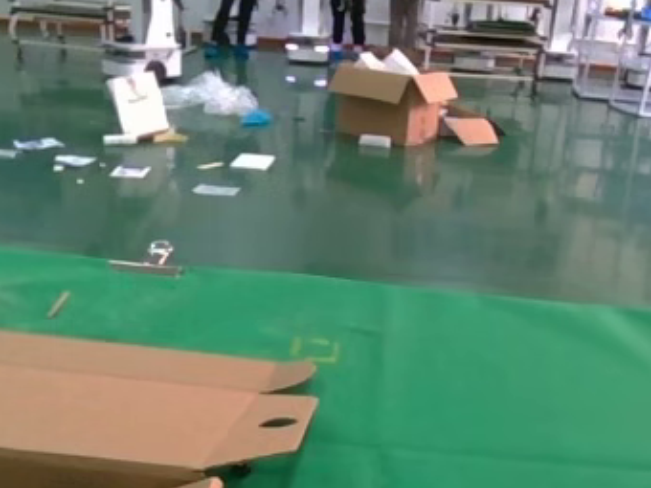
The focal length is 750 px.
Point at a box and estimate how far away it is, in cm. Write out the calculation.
Pixel: (381, 102)
Edges: (338, 102), (439, 110)
Apparent size = √((439 - 338)² + (110 - 102)²) = 101 px
Actual size ≈ 56.5 cm
Distance from the camera = focal length × actual size / apparent size = 750 × 56.5 / 101 = 419.6 cm
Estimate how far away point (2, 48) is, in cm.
547.4
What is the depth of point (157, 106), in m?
3.92
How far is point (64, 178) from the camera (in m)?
3.28
